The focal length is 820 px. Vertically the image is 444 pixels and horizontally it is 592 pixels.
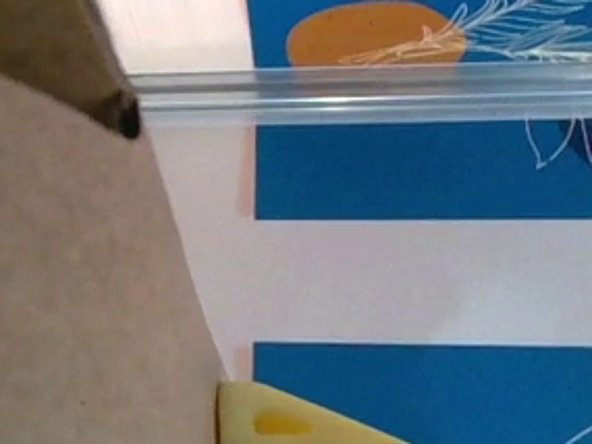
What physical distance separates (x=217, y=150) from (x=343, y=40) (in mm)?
160

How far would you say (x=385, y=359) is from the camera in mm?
717

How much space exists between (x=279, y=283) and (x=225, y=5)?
0.812 ft

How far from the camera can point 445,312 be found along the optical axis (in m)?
0.731

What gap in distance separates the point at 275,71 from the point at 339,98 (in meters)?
0.066

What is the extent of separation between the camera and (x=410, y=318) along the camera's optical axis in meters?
0.729

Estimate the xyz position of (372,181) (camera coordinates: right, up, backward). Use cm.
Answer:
(6.9, 3.9, -77.1)

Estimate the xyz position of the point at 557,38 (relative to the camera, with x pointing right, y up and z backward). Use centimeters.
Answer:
(22.8, 16.2, -73.2)

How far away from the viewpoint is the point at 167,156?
0.778m

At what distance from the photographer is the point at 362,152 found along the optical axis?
781mm

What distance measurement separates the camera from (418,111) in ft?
2.570

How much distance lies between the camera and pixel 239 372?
71.0cm

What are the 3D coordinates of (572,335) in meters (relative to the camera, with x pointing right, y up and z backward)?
(0.226, -0.091, -0.725)

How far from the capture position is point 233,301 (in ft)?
2.394

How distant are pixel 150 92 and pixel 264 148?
0.403 feet

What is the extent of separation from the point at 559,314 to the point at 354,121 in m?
0.245

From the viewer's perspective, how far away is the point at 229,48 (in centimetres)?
73.1
